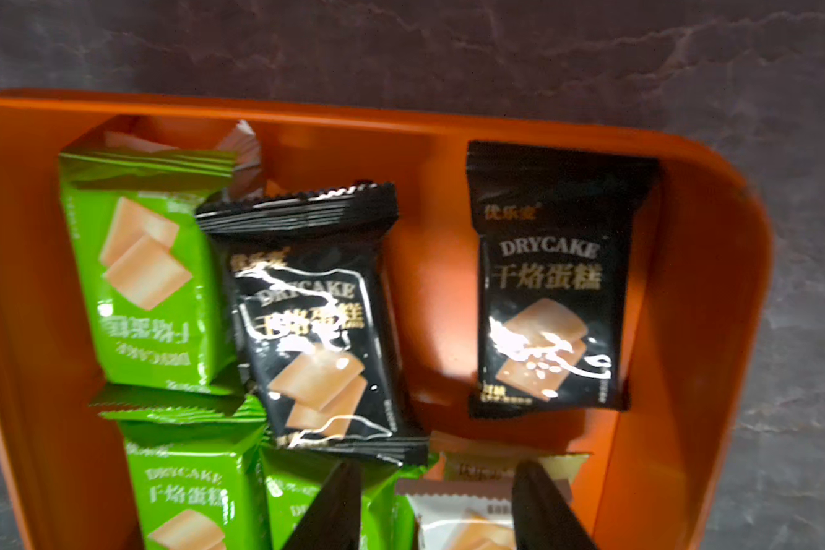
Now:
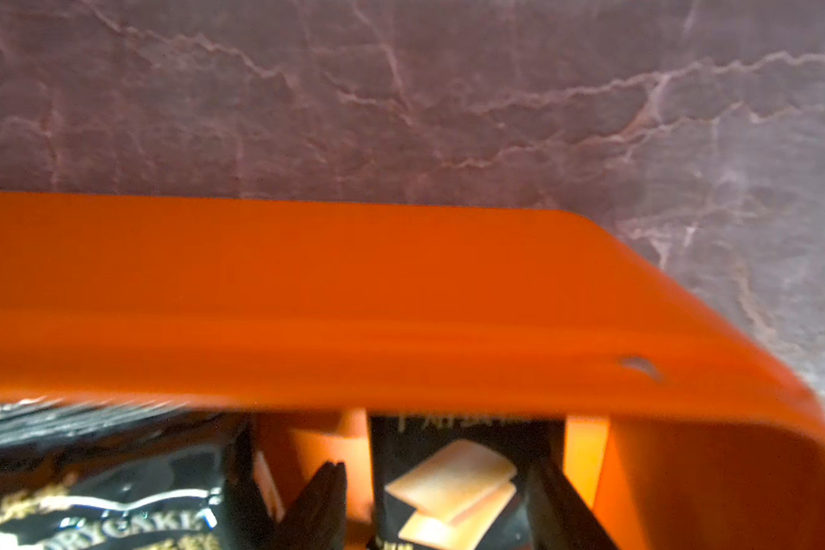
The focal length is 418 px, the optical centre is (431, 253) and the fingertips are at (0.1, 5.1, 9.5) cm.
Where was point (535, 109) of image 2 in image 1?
[590, 53]
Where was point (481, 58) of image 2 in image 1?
[553, 17]
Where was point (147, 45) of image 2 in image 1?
[339, 10]
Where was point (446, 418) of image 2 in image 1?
[535, 280]
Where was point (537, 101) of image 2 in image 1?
[592, 48]
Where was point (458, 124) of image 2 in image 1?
[534, 64]
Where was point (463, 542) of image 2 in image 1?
[544, 389]
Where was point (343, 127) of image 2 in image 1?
[455, 64]
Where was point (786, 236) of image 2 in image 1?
[793, 159]
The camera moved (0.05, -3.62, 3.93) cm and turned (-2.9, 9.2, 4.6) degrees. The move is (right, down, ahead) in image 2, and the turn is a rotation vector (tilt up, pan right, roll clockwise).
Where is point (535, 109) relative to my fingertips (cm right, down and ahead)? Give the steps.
In image 1: (590, 53)
Lens distortion: small, but non-square pixels can throw off triangulation
Depth by eye ≈ 8.7 cm
Right of the camera ≈ 2.1 cm
Down from the camera ≈ -2.8 cm
Offset = (right, down, depth) - fingertips = (2.1, -2.8, 8.7) - (0.1, 5.1, 9.5) = (2.0, -7.9, -0.8) cm
Between the fingers? no
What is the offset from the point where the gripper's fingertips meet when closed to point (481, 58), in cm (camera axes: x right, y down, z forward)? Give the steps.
In image 1: (553, 17)
Lens distortion: small, but non-square pixels can throw off triangulation
Depth by eye ≈ 8.3 cm
Right of the camera ≈ 1.0 cm
Down from the camera ≈ -3.6 cm
Offset = (right, down, depth) - fingertips = (1.0, -3.6, 8.3) - (0.1, 5.1, 9.5) = (0.9, -8.7, -1.2) cm
Between the fingers? no
